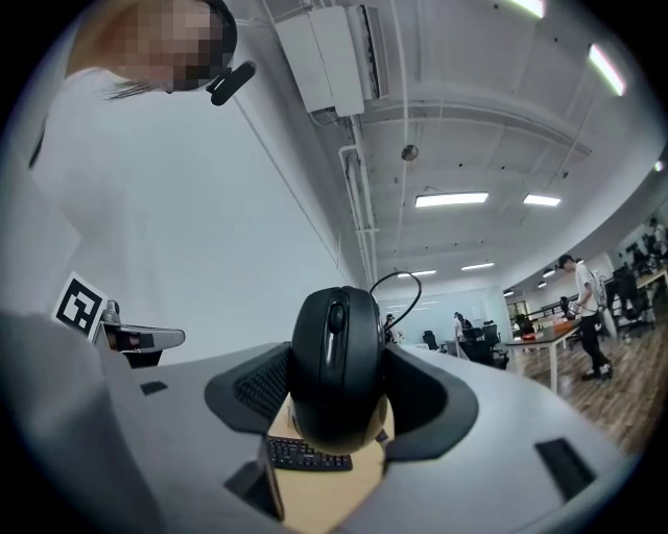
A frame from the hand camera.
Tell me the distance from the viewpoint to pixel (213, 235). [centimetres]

51

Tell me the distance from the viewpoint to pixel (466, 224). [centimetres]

348

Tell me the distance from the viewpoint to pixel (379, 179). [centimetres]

252

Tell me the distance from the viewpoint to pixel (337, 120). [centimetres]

132

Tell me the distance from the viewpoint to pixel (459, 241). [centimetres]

425

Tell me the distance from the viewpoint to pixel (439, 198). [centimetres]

188

